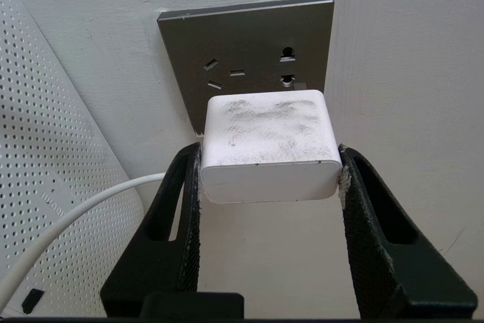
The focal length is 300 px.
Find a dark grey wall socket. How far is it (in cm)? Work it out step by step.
Position in the image: (248, 45)
Edge pixels: (174, 74), (328, 58)
Apparent size = sqrt((328 - 174)**2 + (74 - 58)**2) = 155 px
Actual size ~ 7.8 cm
Distance from the camera = focal length * actual size / apparent size = 300 * 7.8 / 155 = 15.1 cm
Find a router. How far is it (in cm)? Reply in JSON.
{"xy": [9, 158], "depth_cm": 13.7}
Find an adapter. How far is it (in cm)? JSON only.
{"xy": [269, 135], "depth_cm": 12.4}
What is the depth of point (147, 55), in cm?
15.5
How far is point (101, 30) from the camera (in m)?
0.143
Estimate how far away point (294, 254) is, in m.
0.360
